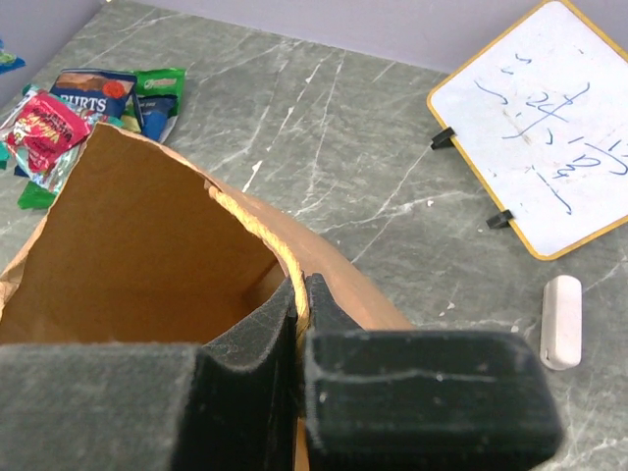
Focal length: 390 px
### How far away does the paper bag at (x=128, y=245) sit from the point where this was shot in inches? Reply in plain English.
Seen from the camera, the paper bag at (x=128, y=245) lies at a depth of 11.5 inches.

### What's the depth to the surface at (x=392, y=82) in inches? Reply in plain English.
The surface at (x=392, y=82) is at a depth of 25.4 inches.

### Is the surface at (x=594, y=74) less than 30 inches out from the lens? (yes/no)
yes

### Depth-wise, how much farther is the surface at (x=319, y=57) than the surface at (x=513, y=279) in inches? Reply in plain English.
The front-to-back separation from the surface at (x=513, y=279) back to the surface at (x=319, y=57) is 7.8 inches.

